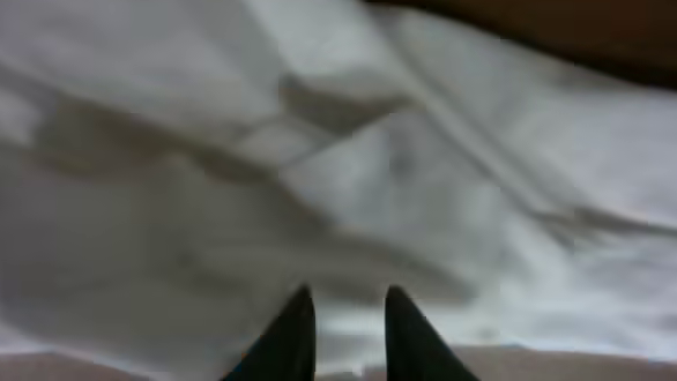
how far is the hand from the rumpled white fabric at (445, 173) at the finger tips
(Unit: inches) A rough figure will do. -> 3
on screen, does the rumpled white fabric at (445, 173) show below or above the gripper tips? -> above
